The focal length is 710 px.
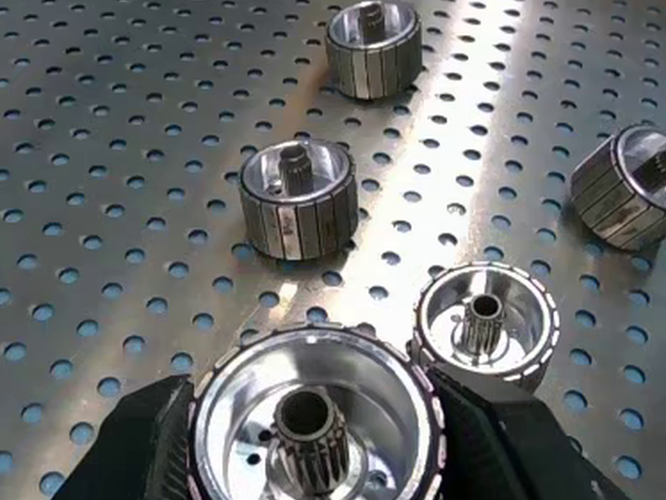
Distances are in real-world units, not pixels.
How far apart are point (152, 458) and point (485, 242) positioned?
0.224 metres

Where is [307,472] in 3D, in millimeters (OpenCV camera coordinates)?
(-3, 28, 88)

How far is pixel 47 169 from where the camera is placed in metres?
0.290

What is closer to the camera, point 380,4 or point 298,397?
point 298,397

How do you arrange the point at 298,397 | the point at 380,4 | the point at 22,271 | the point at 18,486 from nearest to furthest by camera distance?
the point at 298,397 < the point at 18,486 < the point at 22,271 < the point at 380,4

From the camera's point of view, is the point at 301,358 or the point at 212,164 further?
the point at 212,164

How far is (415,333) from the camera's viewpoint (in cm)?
22.1

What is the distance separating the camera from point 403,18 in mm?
333

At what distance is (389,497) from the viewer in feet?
0.293

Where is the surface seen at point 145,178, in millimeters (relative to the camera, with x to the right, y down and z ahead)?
(-80, -30, 293)

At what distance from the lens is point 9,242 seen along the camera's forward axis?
0.262 metres

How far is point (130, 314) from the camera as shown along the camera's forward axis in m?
0.247

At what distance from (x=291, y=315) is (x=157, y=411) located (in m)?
0.166

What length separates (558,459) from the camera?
76mm

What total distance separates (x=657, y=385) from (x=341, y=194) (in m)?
0.126

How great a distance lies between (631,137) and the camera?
28.1cm

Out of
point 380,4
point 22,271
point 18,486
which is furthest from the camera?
point 380,4

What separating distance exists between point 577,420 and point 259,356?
167mm

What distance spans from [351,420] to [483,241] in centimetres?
19.9

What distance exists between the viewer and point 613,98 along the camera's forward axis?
362 mm

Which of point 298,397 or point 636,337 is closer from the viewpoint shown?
point 298,397

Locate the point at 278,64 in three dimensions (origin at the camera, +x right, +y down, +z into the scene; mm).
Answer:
(-28, -92, 357)

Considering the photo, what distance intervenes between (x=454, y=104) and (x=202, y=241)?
0.146m
